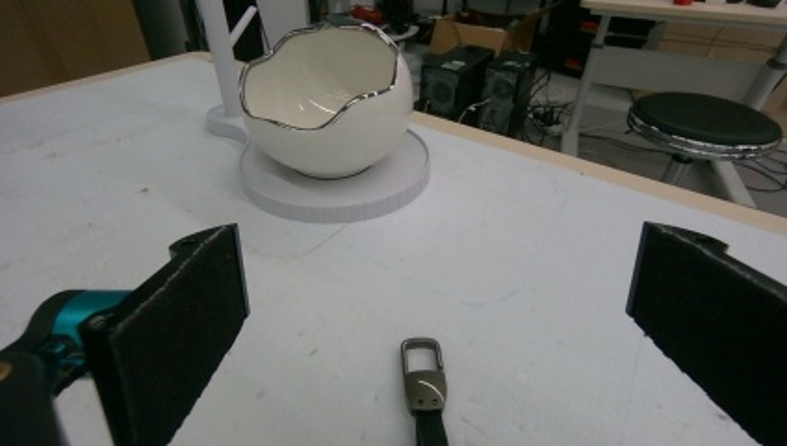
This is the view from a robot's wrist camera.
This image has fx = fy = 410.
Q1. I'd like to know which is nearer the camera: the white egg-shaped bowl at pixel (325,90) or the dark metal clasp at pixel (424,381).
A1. Looks like the dark metal clasp.

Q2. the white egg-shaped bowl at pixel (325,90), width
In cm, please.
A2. 12.3 centimeters

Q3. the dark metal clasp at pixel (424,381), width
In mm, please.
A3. roughly 19 millimeters

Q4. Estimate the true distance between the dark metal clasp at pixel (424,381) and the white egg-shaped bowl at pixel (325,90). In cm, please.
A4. Roughly 26.8 centimeters.

